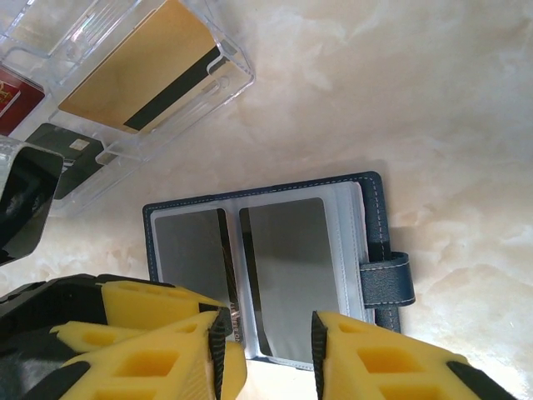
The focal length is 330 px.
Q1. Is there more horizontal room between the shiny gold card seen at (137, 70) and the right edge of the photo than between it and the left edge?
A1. yes

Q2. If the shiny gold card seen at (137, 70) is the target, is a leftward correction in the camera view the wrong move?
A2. no

